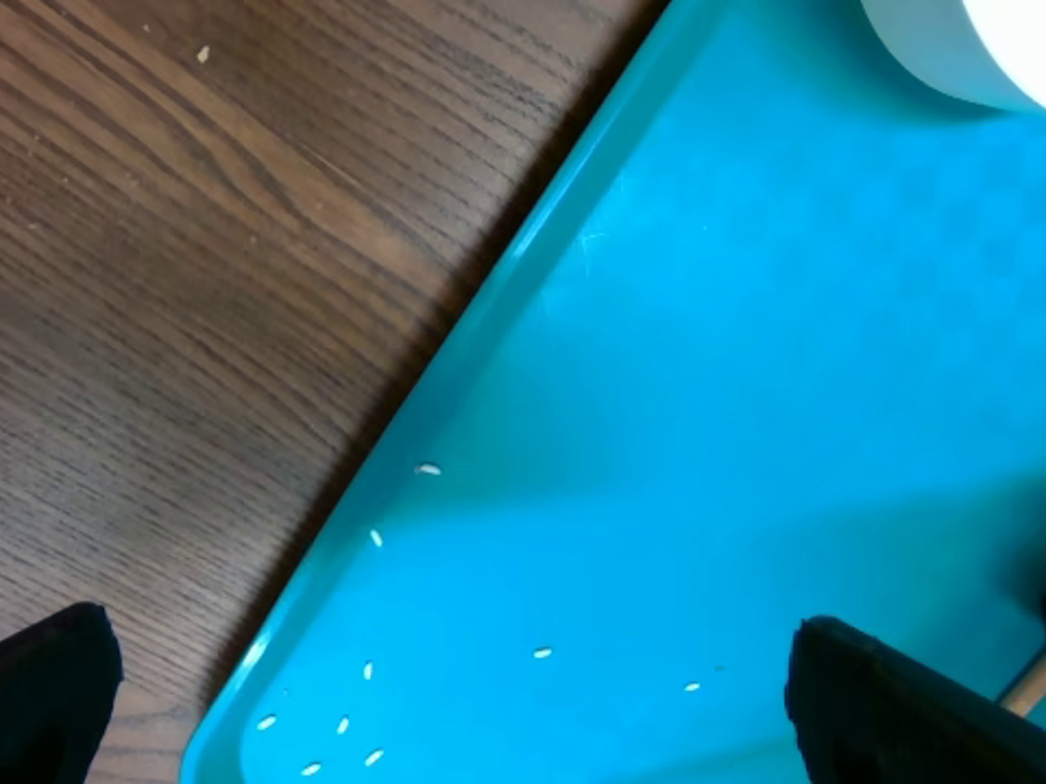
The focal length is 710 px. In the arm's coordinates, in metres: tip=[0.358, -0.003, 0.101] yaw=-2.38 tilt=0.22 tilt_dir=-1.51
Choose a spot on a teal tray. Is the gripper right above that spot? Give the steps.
Teal tray: at (774, 412)
Where the gripper would land: (397, 410)
Gap right in the picture ≈ 0.112 m
Gap up in the picture ≈ -0.004 m
Picture right, in the arm's axes = (cos(yaw), sin(yaw)) = (cos(-2.38), sin(-2.38)) = (-0.724, -0.690)
Picture up, in the arm's axes = (-sin(yaw), cos(yaw)) = (0.690, -0.724)
Move = gap right × picture right + gap up × picture up = 0.112 × (-0.724, -0.690) + (-0.004) × (0.690, -0.724) = (-0.084, -0.074) m
Goal = tip + move = (0.358, -0.003) + (-0.084, -0.074) = (0.274, -0.077) m
Distance to move = √((-0.084)² + (-0.074)²) = 0.112 m
Lined up (within 0.02 m)? 0.112 ≥ 0.02, so no
